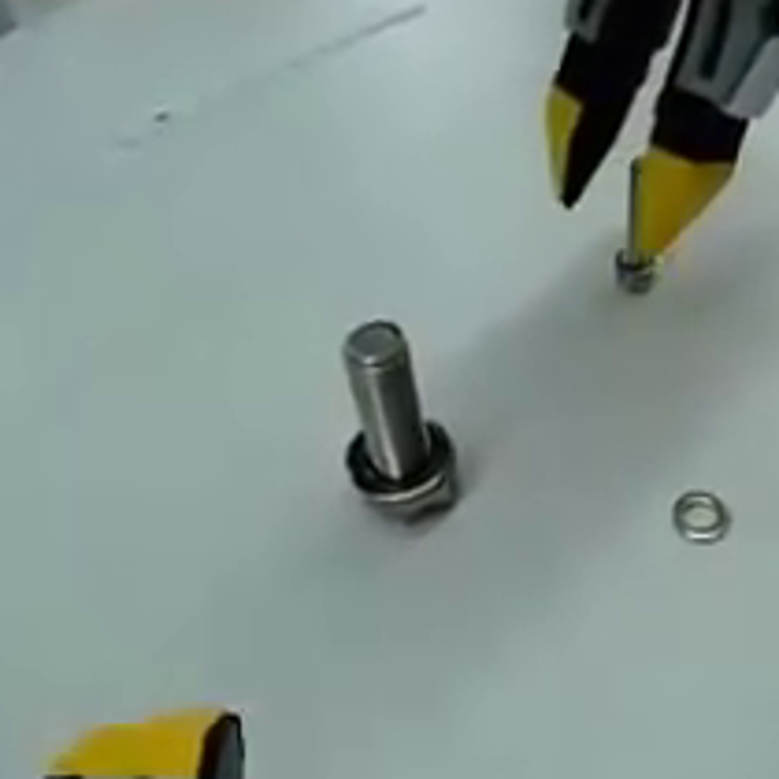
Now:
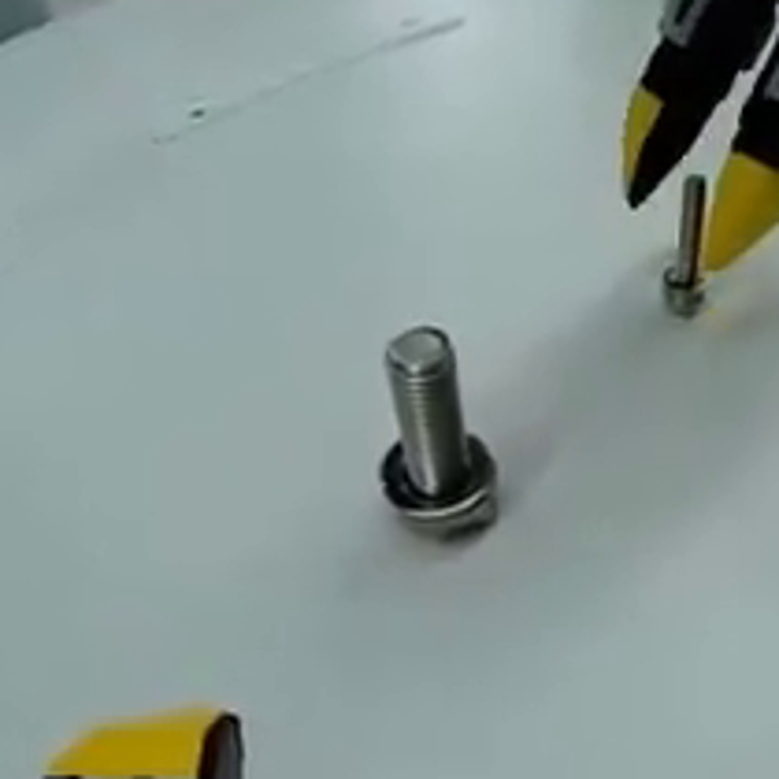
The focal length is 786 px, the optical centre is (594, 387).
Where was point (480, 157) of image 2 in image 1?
[438, 147]
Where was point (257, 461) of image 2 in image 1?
[231, 456]
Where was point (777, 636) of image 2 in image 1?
[730, 602]
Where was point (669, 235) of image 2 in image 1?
[616, 218]
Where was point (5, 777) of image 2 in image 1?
[8, 771]
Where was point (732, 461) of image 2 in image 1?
[685, 436]
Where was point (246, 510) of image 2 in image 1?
[223, 503]
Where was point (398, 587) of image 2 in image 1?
[372, 572]
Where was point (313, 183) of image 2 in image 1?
[276, 181]
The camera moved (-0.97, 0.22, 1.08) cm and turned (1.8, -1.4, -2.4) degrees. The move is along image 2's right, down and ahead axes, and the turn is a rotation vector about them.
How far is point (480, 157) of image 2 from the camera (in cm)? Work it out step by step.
Match in image 1: (438, 147)
Lens distortion: too large to triangulate
Depth ~ 43.6 cm
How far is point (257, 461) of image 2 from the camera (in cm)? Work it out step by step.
Match in image 1: (231, 456)
Lens distortion: too large to triangulate
Depth ~ 26.4 cm
